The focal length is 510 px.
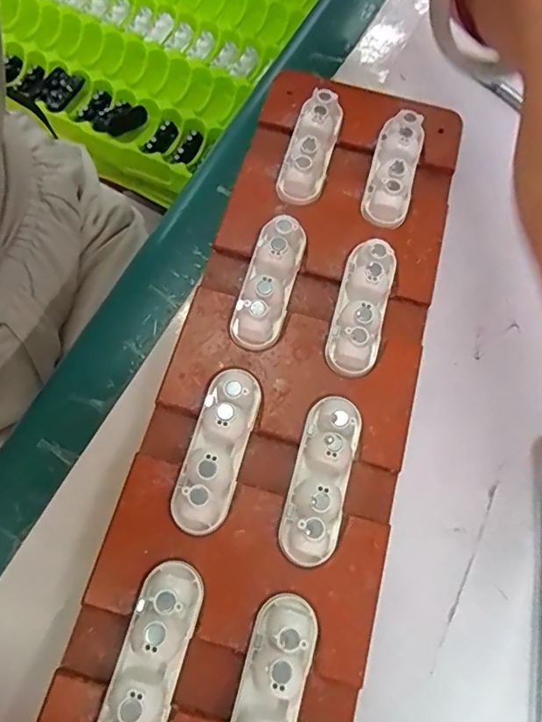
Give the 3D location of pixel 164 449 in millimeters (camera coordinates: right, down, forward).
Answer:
(-41, 34, 198)

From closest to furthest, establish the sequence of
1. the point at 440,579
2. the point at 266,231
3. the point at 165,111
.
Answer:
the point at 440,579 < the point at 266,231 < the point at 165,111

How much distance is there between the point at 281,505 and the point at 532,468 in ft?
0.360

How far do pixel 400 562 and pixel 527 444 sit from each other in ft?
0.252

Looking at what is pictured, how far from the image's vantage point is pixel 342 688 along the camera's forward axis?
6.82 inches

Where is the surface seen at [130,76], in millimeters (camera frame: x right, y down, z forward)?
(-181, -366, 665)

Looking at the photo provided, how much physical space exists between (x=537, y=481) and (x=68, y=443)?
0.642 ft

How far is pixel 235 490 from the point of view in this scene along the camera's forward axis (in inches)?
7.50

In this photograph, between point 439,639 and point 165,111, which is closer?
point 439,639

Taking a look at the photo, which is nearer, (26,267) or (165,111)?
(26,267)

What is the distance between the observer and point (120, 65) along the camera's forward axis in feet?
2.176

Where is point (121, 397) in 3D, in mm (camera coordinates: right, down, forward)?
(-65, 16, 223)

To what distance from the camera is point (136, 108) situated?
0.620m

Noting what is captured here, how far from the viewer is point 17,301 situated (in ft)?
1.183

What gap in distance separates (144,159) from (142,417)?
45.3cm

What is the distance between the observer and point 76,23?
0.661 m

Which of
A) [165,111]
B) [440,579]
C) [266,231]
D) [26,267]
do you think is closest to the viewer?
[440,579]

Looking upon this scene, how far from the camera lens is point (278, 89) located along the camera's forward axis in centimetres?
26.2

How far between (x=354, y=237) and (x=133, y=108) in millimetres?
500

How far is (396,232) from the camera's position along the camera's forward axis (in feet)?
0.772

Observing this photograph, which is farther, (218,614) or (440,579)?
(440,579)

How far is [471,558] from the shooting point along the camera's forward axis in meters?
0.205
